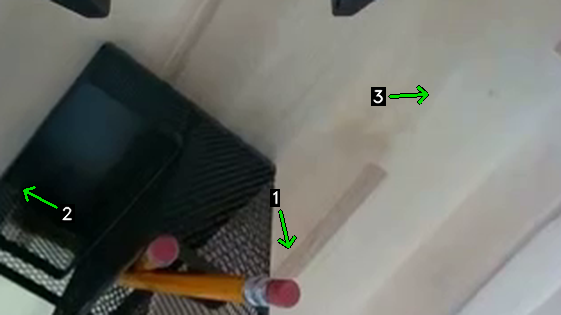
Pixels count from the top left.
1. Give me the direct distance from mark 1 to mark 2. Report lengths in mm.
144 mm
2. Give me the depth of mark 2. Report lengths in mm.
303 mm
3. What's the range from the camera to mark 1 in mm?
328 mm
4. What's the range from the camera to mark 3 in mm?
278 mm
